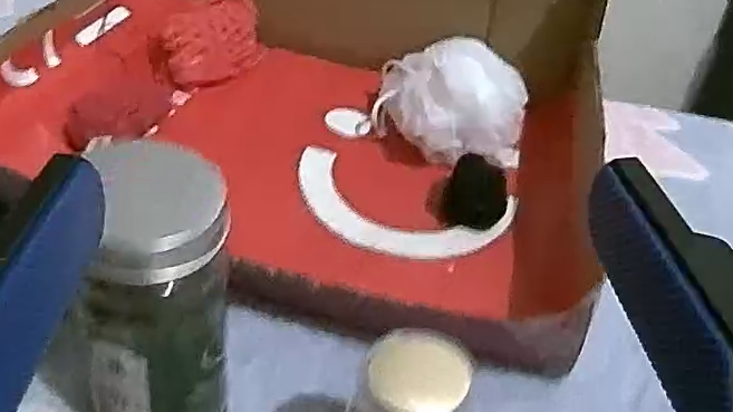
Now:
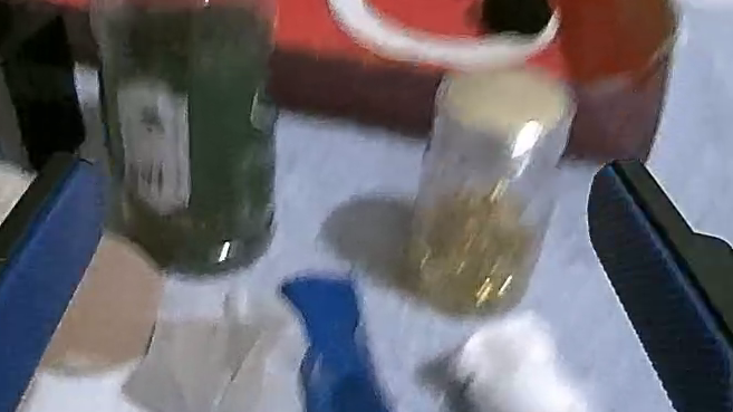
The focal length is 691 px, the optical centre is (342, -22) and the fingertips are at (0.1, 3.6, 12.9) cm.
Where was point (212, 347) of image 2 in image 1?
out of view
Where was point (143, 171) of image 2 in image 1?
[109, 394]
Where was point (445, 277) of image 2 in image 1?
out of view
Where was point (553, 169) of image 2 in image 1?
out of view
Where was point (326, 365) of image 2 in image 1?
out of view
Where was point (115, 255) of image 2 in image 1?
out of view
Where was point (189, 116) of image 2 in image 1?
[148, 368]
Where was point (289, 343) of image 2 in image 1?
out of view
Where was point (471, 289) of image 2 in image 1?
out of view
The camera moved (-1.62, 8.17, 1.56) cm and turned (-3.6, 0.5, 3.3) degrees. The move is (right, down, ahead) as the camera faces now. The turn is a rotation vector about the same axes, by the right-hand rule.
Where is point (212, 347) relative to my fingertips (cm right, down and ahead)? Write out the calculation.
Match in image 1: out of view, so can't triangulate
Depth by eye ≈ 17.5 cm
Right of the camera ≈ -3.7 cm
Down from the camera ≈ 10.5 cm
Offset = (right, down, depth) - fingertips = (-3.7, 10.5, 17.5) - (0.1, 3.6, 12.9) = (-3.8, 6.9, 4.6) cm
If I closed now, would that point be between the fingertips? no
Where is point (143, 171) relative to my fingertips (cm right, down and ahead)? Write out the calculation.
Match in image 1: (109, 394)
Lens distortion: too large to triangulate
Depth by eye ≈ 19.6 cm
Right of the camera ≈ -6.0 cm
Down from the camera ≈ 5.8 cm
Offset = (right, down, depth) - fingertips = (-6.0, 5.8, 19.6) - (0.1, 3.6, 12.9) = (-6.1, 2.2, 6.7) cm
If I closed now, would that point be between the fingertips? no
